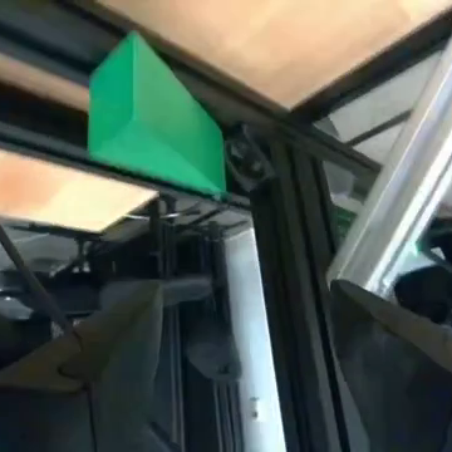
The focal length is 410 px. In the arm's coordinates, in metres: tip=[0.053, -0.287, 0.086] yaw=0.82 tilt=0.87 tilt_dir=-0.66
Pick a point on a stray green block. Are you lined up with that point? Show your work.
Stray green block: at (153, 116)
Going straight down, the gripper lands at: (206, 2)
Gap right in the image ≈ -0.022 m
Gap up in the image ≈ -0.001 m
Image right, in the arm's axes = (cos(yaw), sin(yaw)) = (cos(0.82), sin(0.82)) = (0.682, 0.731)
Image up, in the arm's axes = (-sin(yaw), cos(yaw)) = (-0.731, 0.682)
Move = gap right * image right + gap up * image up = -0.022 * (0.682, 0.731) + (-0.001) * (-0.731, 0.682) = (-0.014, -0.017) m
New position = tip + move = (0.053, -0.287) + (-0.014, -0.017) = (0.039, -0.304) m
Length of the move = sqrt((-0.014)^2 + (-0.017)^2) = 0.022 m
Lined up (within 0.02 m)? 0.022 >= 0.02, so no
